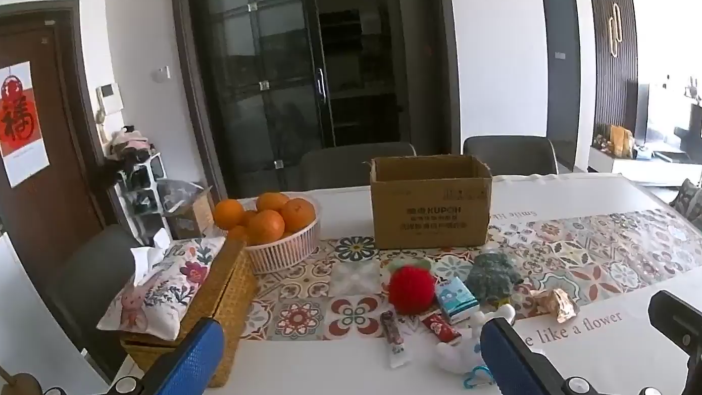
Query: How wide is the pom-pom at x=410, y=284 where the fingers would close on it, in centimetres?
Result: Roughly 7.1 centimetres
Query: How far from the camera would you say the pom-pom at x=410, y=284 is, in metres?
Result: Roughly 0.457 metres
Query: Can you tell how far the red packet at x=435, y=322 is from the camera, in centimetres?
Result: Roughly 42.9 centimetres
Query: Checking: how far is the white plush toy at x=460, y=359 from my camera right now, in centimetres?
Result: Roughly 35.3 centimetres
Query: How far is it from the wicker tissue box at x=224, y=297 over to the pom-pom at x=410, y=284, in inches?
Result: Roughly 11.0 inches
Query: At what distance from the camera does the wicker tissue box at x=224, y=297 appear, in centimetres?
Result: Roughly 42.8 centimetres
